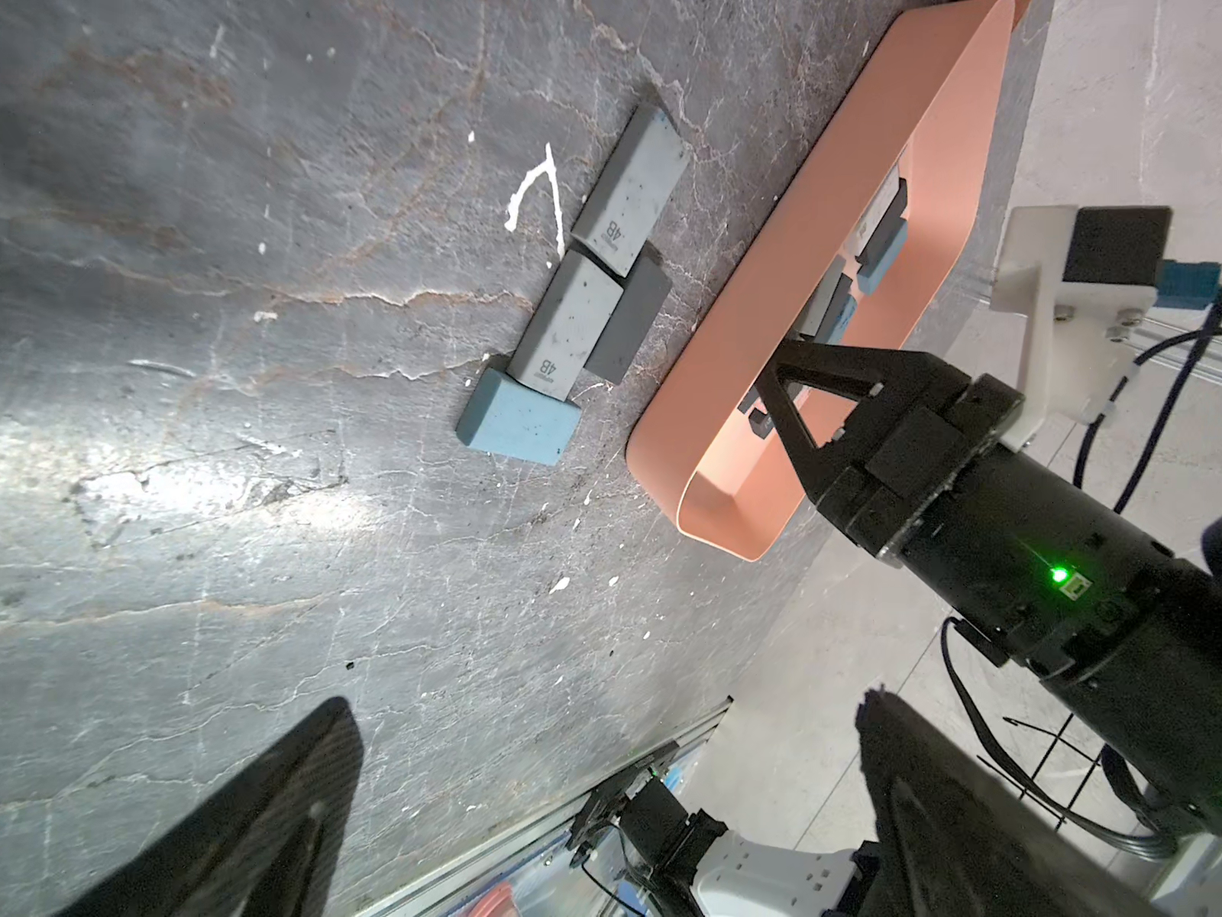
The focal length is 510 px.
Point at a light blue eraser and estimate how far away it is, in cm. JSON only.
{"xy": [514, 422], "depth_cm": 17.6}
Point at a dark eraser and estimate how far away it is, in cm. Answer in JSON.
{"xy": [646, 288], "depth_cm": 19.3}
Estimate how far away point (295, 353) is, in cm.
12.6
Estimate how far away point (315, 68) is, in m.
0.103
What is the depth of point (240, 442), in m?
0.126
